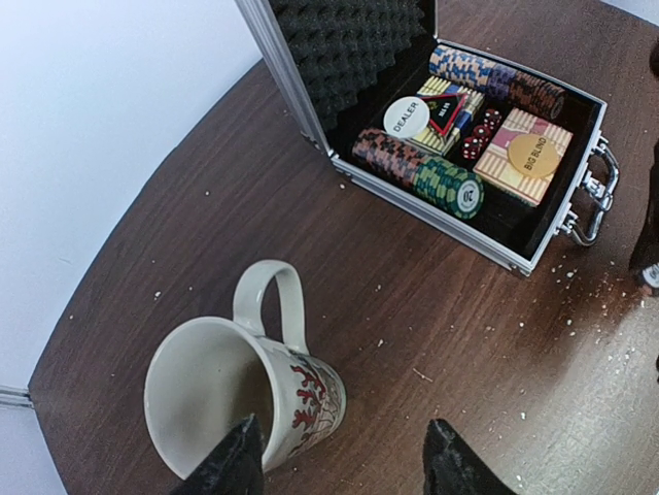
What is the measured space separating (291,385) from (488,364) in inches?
6.39

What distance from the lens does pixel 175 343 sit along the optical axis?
0.183 meters

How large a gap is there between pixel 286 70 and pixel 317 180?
5.97 inches

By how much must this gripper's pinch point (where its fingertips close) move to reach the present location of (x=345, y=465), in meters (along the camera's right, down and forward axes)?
(0.005, 0.118, 0.157)

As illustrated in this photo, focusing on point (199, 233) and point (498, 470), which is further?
point (199, 233)

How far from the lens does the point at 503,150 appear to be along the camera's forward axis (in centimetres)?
27.6

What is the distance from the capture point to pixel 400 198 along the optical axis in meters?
0.295

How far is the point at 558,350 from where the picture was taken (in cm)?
23.0

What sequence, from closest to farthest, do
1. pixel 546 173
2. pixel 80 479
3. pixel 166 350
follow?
1. pixel 166 350
2. pixel 546 173
3. pixel 80 479

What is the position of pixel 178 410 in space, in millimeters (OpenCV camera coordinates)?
(-100, 95, 186)

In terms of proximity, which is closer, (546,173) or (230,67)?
(546,173)

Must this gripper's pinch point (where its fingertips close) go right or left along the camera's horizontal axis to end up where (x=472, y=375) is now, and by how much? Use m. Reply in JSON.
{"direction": "right", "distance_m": 0.103}

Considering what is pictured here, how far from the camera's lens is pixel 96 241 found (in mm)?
453

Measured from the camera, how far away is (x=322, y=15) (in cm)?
21.4

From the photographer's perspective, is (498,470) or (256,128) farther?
(256,128)

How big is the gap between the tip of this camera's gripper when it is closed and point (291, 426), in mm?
76

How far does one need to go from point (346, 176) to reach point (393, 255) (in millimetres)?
101

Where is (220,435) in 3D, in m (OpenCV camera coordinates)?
(-0.080, 0.121, 0.207)

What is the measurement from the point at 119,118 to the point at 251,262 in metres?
0.294

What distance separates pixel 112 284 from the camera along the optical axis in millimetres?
416

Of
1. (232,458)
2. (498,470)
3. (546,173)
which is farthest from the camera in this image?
(546,173)

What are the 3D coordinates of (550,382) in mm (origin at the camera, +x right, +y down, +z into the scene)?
(165, 97, 224)

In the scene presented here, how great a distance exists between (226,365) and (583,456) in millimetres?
284

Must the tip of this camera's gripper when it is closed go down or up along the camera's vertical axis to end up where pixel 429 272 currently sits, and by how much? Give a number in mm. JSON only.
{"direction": "up", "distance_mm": 40}

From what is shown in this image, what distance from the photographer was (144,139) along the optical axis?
1.425 feet

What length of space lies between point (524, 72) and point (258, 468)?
39.5cm

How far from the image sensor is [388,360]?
0.272m
